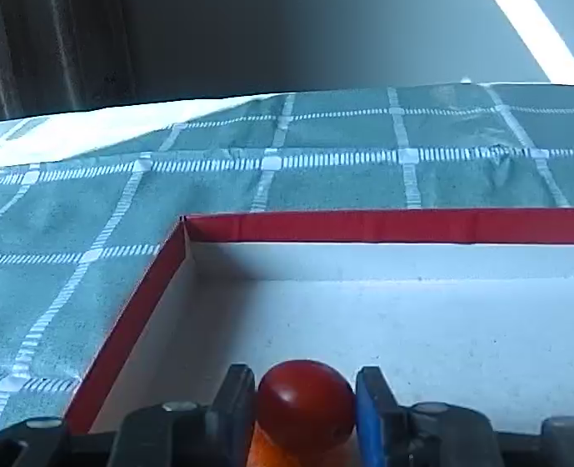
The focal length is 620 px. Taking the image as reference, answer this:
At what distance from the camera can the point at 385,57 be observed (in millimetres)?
1073

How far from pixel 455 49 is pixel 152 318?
0.92m

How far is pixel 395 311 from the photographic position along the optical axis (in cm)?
26.3

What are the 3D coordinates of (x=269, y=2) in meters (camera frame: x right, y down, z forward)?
(-0.034, -0.427, 1.096)

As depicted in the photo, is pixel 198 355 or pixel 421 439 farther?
pixel 198 355

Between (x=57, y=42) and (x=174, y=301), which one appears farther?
(x=57, y=42)

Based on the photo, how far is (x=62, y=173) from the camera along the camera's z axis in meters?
0.43

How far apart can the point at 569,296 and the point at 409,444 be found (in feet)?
0.62

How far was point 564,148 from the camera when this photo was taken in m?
0.40

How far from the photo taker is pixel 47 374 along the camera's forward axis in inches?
9.82

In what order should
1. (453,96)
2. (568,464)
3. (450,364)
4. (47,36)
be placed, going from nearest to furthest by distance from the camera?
(568,464) → (450,364) → (453,96) → (47,36)

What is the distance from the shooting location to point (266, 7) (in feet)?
3.62

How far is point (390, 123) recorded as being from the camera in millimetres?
469

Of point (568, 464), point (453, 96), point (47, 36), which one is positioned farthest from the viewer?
point (47, 36)

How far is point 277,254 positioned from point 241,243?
18mm

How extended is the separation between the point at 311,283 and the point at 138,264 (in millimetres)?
93

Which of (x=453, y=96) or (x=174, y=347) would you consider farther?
(x=453, y=96)

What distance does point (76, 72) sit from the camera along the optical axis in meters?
1.14

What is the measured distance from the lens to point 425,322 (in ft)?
0.84

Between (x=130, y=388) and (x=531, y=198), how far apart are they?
0.25 metres

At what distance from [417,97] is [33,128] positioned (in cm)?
35.7

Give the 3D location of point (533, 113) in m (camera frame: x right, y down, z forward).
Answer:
(0.199, -0.097, 0.470)

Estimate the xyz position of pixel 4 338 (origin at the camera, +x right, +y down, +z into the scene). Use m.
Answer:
(-0.134, 0.049, 0.270)
